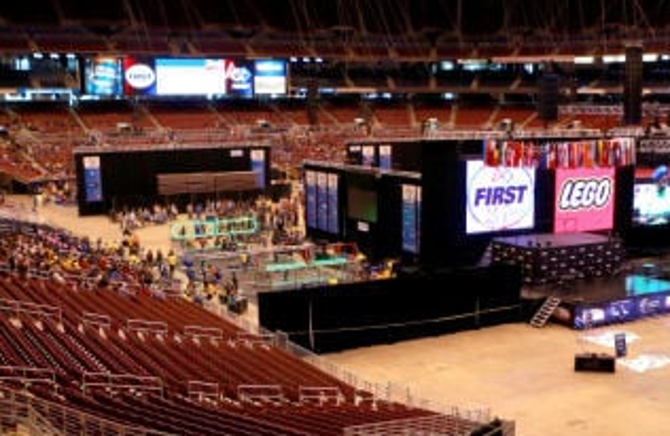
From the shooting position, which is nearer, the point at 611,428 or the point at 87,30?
the point at 611,428

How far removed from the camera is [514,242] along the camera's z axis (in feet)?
111

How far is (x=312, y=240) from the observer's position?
40895mm

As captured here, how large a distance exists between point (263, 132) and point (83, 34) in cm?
1755

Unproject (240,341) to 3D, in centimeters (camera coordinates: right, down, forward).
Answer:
(-256, 341, 2466)

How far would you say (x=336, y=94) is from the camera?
256 ft

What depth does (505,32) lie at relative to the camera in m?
74.8

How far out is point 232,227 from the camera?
4236cm

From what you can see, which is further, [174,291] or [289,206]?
[289,206]

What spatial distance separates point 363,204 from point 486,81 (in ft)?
144

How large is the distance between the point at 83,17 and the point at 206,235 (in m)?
37.4

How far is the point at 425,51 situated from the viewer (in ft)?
248

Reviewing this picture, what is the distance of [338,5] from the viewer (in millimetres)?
77385

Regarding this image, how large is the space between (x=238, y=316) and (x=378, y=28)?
52.6m

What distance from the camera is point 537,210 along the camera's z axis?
116ft

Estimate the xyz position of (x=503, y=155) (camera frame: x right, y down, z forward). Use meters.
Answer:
(6.29, -2.33, 33.13)

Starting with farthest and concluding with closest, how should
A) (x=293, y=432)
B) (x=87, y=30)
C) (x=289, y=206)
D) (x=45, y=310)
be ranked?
(x=87, y=30) → (x=289, y=206) → (x=45, y=310) → (x=293, y=432)

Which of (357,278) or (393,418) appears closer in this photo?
(393,418)

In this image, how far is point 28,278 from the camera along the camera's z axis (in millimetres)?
26005

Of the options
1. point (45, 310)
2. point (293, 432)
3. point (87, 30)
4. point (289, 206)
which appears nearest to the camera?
point (293, 432)

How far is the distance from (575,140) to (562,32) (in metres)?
40.7

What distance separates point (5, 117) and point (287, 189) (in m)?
21.5

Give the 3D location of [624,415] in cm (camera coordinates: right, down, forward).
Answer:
(715, 489, 2131)
